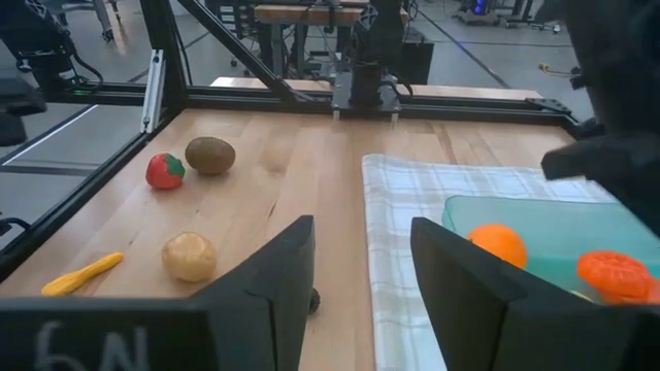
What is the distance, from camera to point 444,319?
0.083 meters

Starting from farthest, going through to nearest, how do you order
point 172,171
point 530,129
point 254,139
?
point 530,129
point 254,139
point 172,171

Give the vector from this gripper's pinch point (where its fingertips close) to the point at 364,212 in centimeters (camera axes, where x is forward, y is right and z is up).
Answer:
(29.2, 3.3, -1.8)

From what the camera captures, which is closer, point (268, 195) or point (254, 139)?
point (268, 195)

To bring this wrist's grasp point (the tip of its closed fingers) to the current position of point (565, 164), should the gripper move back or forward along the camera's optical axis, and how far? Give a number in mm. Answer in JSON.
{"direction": "forward", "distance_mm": 127}

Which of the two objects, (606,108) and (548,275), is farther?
(548,275)

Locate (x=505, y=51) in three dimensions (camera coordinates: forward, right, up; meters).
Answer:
(4.090, 2.193, 1.626)

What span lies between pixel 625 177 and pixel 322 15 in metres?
1.688

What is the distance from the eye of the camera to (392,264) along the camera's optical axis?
329 mm

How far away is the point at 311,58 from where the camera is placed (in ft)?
10.075

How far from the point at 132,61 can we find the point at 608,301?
379.0 cm

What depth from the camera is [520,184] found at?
445mm

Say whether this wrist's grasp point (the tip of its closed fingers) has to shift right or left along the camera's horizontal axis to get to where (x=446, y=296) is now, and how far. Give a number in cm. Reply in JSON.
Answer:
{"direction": "right", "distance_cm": 1.8}

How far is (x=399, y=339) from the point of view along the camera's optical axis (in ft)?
0.902

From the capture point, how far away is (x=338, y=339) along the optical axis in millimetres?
276

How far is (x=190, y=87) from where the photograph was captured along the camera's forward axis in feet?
2.133

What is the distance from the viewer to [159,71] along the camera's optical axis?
1.878 ft

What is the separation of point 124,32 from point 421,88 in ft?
13.890

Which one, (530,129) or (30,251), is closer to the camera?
(30,251)

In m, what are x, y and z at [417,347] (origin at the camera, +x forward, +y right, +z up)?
(0.271, 0.072, -0.135)

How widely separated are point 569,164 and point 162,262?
0.339 meters

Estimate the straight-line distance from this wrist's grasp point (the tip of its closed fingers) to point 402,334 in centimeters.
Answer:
21.0

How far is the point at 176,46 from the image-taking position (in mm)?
585

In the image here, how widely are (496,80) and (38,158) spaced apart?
11.956ft

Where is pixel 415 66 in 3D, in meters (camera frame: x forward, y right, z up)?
(2.280, 0.593, 0.795)

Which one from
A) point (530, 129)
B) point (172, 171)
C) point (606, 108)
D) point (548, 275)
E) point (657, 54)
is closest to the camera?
point (657, 54)

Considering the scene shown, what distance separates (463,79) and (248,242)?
329.9 cm
